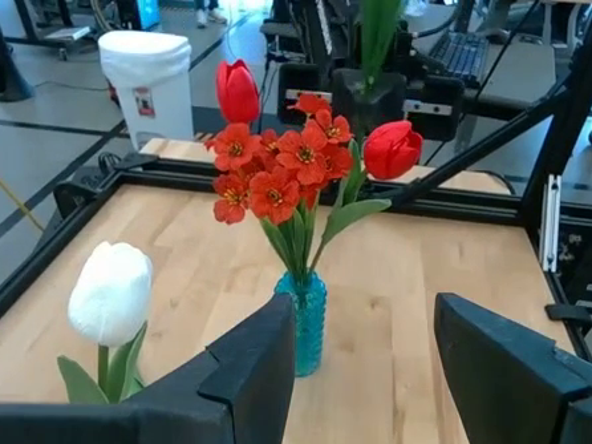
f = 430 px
Q1. After trading the spots of the white bud and the blue vase, which way would the blue vase have moved in the picture, left or right?
a. left b. right
A1. a. left

Q2. A person stands opposite the camera, facing it. Is 'reach left from the white bud' the right advice for getting the red flower at 393,141?
a. yes b. no
A2. a. yes

Q3. Should the photographer's focus distance for the blue vase be set nearer or farther compared with that for the red flower at 393,141?
a. nearer b. farther
A3. b. farther

Q4. With fake shallow focus locked on the nearest part of the scene, which of the blue vase or the broad green leaf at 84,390 would look crisper?
a. the broad green leaf b. the blue vase
A4. a. the broad green leaf

Q5. Scanning the image like a line of Arabic text, which would you come to first, the broad green leaf or the blue vase?
a. the broad green leaf b. the blue vase
A5. b. the blue vase

Q6. If depth is the z coordinate along the optical axis, pointing away from the lens, is the depth of the red flower at 393,141 lower than that of the broad green leaf?
a. no b. yes
A6. a. no

